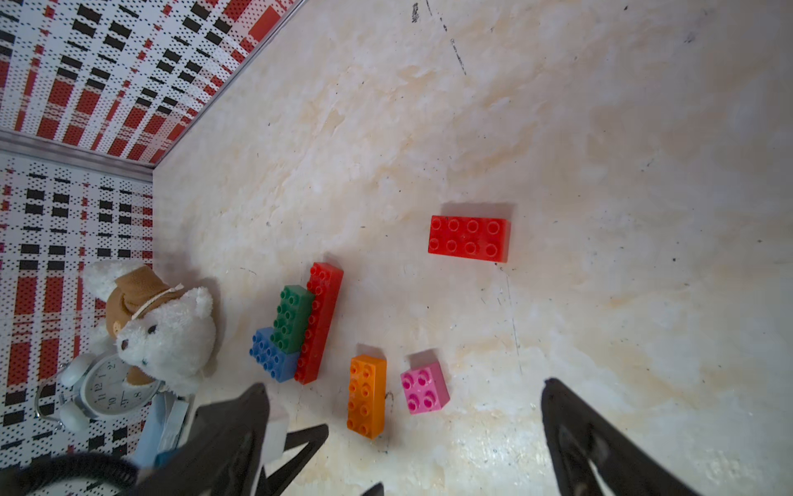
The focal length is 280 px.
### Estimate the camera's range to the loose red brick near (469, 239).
~228 millimetres

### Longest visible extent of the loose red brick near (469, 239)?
~65 millimetres

